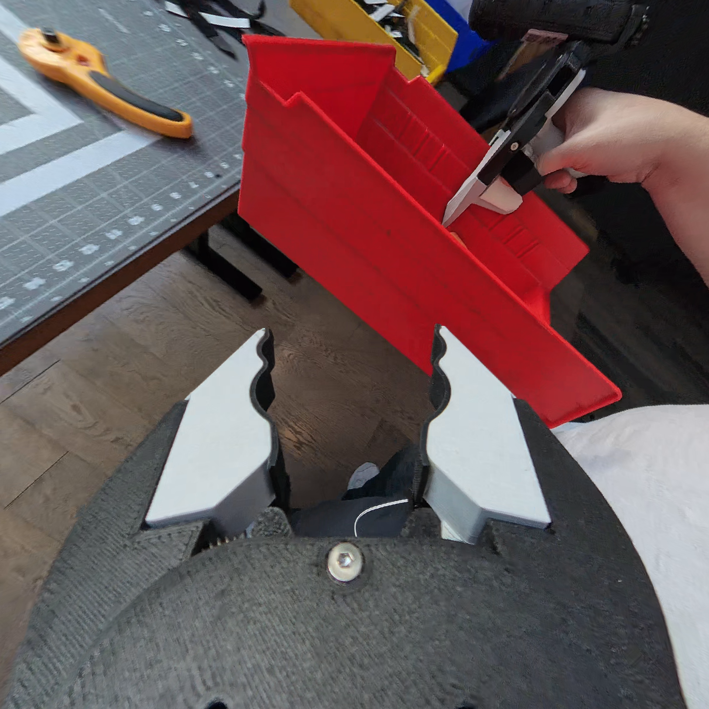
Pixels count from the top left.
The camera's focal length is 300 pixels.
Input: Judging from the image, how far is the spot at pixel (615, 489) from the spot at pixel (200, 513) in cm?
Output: 24.5
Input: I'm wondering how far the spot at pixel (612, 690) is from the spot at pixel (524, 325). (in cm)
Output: 15.9
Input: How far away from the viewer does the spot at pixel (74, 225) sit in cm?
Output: 27.7
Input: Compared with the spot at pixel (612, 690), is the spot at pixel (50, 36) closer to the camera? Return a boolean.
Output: false
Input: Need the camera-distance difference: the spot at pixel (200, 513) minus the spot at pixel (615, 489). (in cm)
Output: -13.1
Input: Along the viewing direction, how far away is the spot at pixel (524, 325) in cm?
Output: 17.1
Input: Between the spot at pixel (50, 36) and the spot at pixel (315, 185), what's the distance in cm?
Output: 38.0
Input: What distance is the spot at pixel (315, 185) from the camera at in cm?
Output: 17.6
